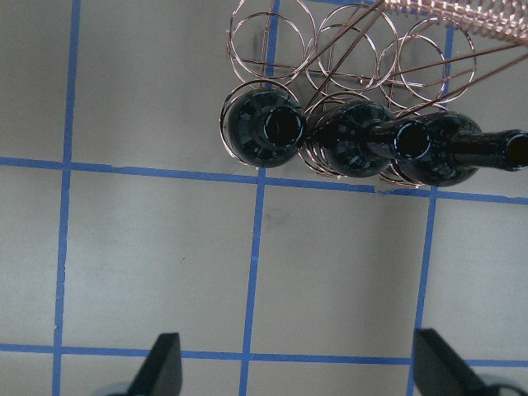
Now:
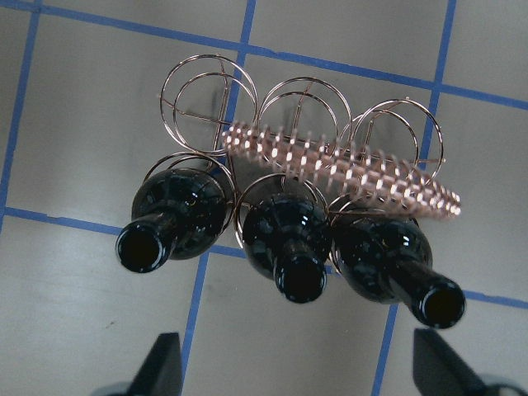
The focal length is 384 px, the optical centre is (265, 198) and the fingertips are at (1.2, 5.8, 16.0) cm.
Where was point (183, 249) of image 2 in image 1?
[273, 156]
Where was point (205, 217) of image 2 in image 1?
[296, 123]
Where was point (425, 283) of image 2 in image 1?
[500, 139]
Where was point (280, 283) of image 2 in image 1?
[393, 147]
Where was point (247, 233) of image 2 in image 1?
[326, 141]
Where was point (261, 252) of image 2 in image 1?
[343, 151]
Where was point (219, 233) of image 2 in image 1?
[299, 148]
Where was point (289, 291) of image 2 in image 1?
[404, 151]
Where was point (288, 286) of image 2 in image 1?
[402, 147]
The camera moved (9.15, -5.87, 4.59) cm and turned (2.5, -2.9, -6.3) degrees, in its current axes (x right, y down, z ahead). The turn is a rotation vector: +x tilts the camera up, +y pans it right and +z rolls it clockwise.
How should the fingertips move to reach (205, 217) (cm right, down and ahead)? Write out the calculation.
In image 1: (296, 123)
Lens distortion: small
With the camera's turn undone = (296, 123) rotated by (-2.5, 2.9, 6.3) degrees = (322, 145)
Parallax in x = 322 - 205 = 117 px
Pixels from centre = 322 - 265 = 57 px
Depth = (focal length * move right - pixels from centre * move ahead) / parallax = (384 * 9.15 - 57 * 4.59) / 117 = (3513.6 - 261.63) / 117 = 3251.97 / 117 = 27.8 cm
Right of the camera = (x - centre x) * depth / focal length = (205 - 265) * 27.8 / 384 = -4.3 cm
Down from the camera = (y - centre y) * depth / focal length = (217 - 198) * 27.8 / 384 = 1.4 cm
Offset = (right, down, depth) - fingertips = (-4.3, 1.4, 27.8) - (1.2, 5.8, 16.0) = (-5.5, -4.4, 11.8) cm
Between the fingers? no
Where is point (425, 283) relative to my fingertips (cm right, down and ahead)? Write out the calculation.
In image 1: (500, 139)
Lens distortion: small
With the camera's turn undone = (500, 139) rotated by (-2.5, 2.9, 6.3) degrees = (531, 182)
Parallax in x = 531 - 425 = 106 px
Pixels from centre = 531 - 265 = 266 px
Depth = (focal length * move right - pixels from centre * move ahead) / parallax = (384 * 9.15 - 266 * 4.59) / 106 = (3513.6 - 1220.94) / 106 = 2292.66 / 106 = 21.6 cm
Right of the camera = (x - centre x) * depth / focal length = (425 - 265) * 21.6 / 384 = 9.0 cm
Down from the camera = (y - centre y) * depth / focal length = (283 - 198) * 21.6 / 384 = 4.8 cm
Offset = (right, down, depth) - fingertips = (9.0, 4.8, 21.6) - (1.2, 5.8, 16.0) = (7.8, -1.0, 5.6) cm
Between the fingers? no
